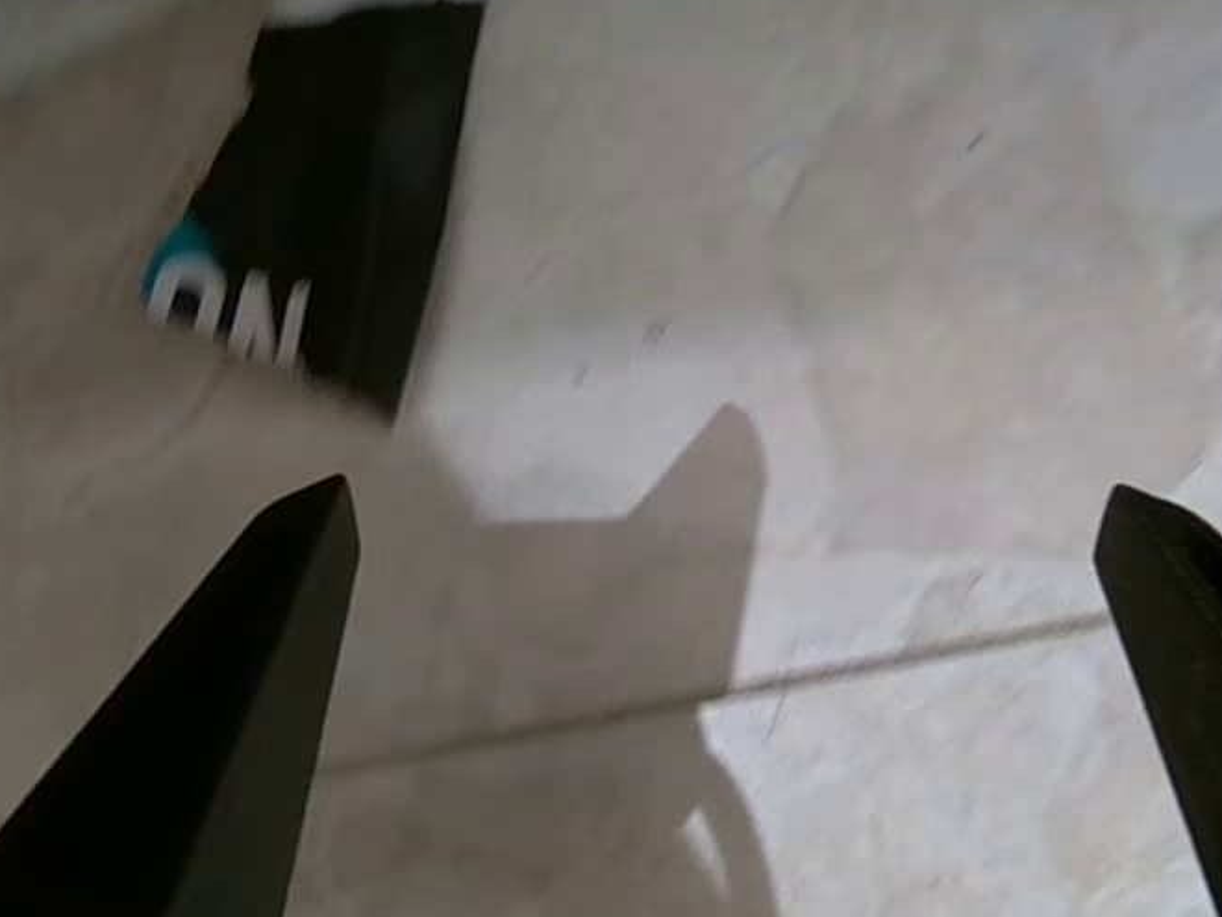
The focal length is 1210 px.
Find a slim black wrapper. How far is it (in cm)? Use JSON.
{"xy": [295, 262], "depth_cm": 17.0}
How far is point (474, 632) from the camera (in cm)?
18.8
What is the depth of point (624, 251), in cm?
19.0
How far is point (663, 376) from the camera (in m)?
0.192
